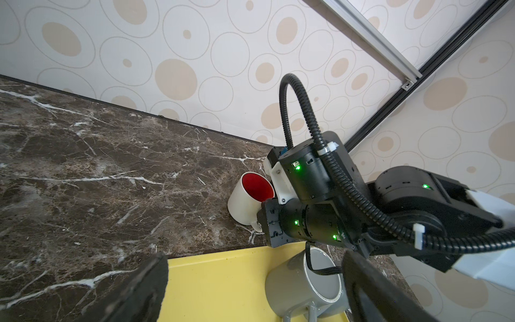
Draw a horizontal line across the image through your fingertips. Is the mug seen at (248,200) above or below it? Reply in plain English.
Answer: In the image, the mug seen at (248,200) is above the fingertips.
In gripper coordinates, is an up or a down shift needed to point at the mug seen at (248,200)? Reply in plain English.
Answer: For pointing at the mug seen at (248,200), the required vertical shift in the gripper's own frame is down.
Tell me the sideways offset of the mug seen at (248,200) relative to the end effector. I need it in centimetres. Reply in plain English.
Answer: 1.0 cm left to line up with the mug seen at (248,200).
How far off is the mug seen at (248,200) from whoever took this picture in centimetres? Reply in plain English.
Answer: Roughly 36.1 cm.
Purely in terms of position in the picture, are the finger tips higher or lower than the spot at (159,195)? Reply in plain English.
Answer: The finger tips are lower in the picture.
